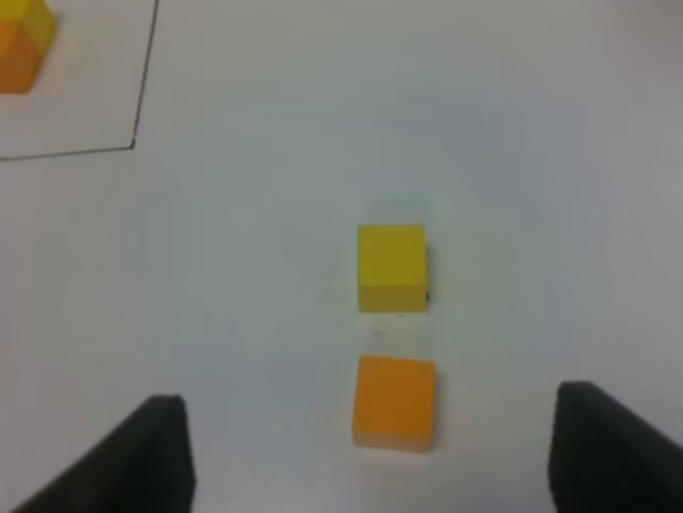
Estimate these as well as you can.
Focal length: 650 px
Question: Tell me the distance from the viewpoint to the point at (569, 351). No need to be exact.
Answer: Roughly 15 inches from the viewpoint.

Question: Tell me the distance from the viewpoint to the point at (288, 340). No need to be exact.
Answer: Roughly 15 inches from the viewpoint.

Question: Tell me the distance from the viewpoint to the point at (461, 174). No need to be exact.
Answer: Roughly 18 inches from the viewpoint.

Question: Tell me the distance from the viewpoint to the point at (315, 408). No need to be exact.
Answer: Roughly 15 inches from the viewpoint.

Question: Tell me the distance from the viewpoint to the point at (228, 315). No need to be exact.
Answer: Roughly 16 inches from the viewpoint.

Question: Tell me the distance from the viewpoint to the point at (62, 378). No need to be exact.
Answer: Roughly 15 inches from the viewpoint.

